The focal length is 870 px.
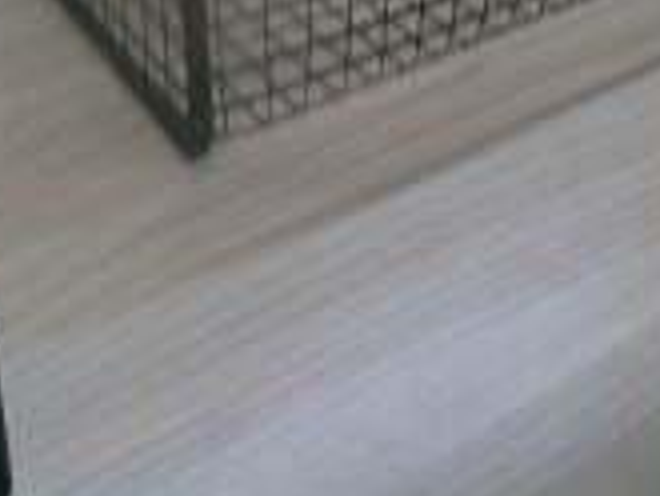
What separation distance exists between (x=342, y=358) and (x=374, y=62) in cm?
11.2

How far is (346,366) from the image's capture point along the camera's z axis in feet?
0.647

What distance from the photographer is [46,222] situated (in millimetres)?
224

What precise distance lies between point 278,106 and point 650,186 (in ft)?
0.355

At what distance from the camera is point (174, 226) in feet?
0.738

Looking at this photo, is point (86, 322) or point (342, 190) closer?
point (86, 322)

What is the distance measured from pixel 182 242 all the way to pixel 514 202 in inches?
3.49

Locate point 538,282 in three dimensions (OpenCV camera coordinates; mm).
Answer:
(52, 9, 216)

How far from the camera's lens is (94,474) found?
17.7cm

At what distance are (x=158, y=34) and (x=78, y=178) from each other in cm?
6.7

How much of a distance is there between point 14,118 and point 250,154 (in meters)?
0.069

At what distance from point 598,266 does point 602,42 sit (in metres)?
0.100

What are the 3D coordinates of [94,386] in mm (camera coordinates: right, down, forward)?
(-52, 31, 191)

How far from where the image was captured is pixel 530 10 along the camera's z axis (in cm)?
29.7

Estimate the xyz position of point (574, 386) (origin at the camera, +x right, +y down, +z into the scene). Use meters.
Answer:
(0.055, 0.031, 0.195)

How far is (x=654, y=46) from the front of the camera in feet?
0.935

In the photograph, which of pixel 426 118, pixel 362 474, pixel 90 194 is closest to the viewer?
pixel 362 474

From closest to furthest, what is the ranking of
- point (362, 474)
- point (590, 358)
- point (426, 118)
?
point (362, 474)
point (590, 358)
point (426, 118)

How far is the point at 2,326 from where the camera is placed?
202 millimetres

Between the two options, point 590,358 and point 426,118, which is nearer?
point 590,358

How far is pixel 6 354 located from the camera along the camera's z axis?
7.73 inches

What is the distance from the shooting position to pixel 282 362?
0.197 m
